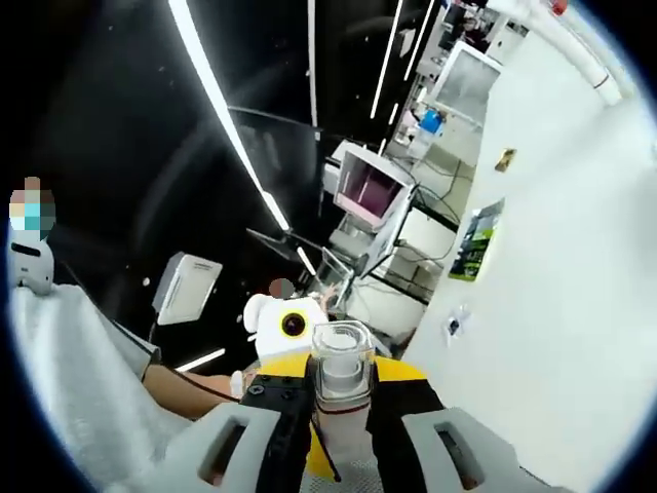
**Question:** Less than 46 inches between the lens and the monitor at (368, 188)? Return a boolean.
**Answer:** true

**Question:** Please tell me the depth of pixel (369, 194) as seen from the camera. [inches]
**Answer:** about 29.8 inches

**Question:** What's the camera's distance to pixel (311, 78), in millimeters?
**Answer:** about 2262 millimeters

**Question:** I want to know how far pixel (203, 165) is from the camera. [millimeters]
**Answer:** about 1895 millimeters

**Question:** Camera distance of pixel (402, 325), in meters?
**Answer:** about 1.643 meters

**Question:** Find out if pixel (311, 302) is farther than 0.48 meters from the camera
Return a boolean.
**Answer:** false

